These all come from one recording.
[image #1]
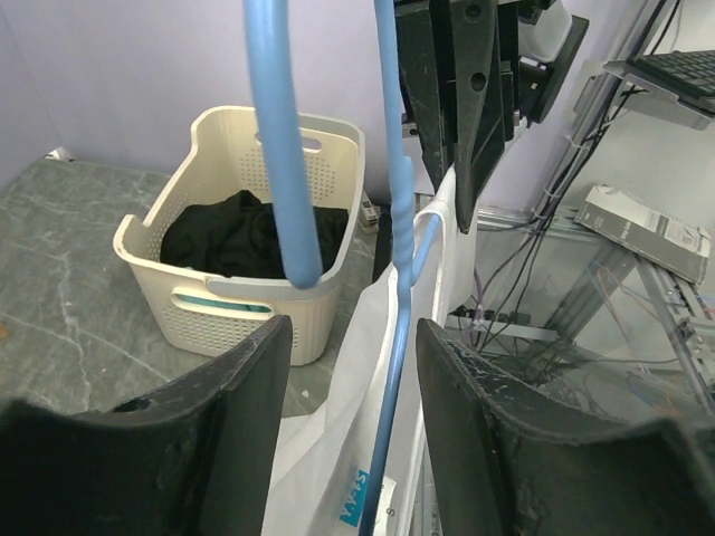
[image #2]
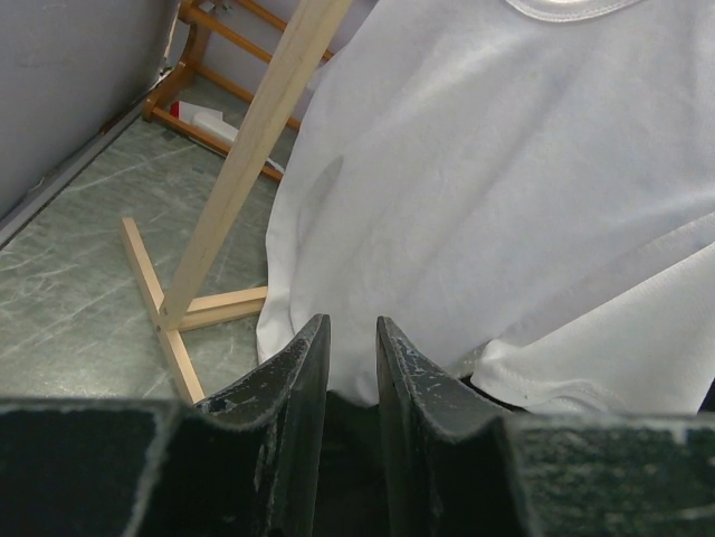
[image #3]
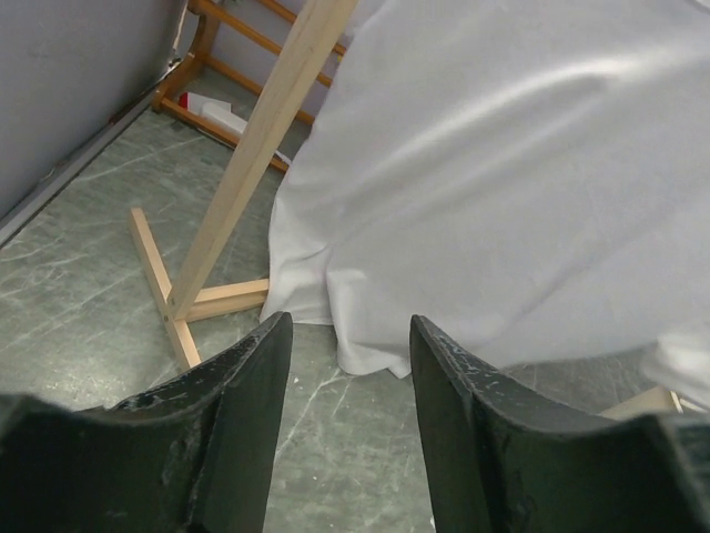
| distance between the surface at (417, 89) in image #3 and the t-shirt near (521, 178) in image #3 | 11.5 centimeters |
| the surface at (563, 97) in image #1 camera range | 74.4 centimeters |
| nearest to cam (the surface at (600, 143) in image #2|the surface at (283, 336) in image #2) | the surface at (600, 143) in image #2 |
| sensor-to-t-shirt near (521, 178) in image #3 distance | 34.4 centimeters |
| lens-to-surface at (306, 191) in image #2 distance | 48.5 centimeters |
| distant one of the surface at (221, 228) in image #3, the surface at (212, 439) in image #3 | the surface at (221, 228) in image #3 |
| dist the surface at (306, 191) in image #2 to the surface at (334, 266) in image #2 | 10.2 centimeters |
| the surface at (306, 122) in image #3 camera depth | 78.6 centimeters |
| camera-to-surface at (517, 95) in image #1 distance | 28.1 centimeters |
